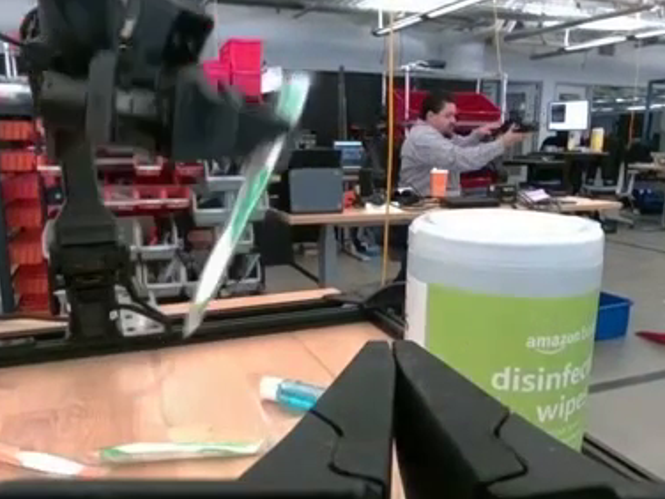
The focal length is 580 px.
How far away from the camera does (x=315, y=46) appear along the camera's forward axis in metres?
5.30

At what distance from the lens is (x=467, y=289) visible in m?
0.30

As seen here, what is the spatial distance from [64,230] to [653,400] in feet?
8.30

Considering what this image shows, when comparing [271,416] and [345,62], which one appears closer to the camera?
[271,416]

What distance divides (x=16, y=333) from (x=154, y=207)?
158.3 cm

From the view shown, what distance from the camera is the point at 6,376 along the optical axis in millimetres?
609

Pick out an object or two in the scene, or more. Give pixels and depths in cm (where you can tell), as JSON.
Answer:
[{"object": "blue bin", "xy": [616, 315], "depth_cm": 310.9}, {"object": "desk", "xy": [349, 218], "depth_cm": 238.2}, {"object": "person", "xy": [446, 140]}]

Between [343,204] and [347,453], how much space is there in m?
2.41

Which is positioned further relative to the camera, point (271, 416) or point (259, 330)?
point (259, 330)

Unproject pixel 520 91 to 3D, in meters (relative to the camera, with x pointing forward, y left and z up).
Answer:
(5.619, -1.839, 1.544)

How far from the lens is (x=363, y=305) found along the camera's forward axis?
796mm

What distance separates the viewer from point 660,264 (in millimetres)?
4807

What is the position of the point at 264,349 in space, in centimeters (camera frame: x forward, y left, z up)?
(69.9, 8.3, -12.2)

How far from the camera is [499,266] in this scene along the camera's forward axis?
28.7 cm

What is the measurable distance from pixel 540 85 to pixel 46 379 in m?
5.71

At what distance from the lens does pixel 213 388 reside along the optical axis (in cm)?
59.2

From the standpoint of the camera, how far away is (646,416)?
2279 mm

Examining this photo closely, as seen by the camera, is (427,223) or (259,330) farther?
(259,330)
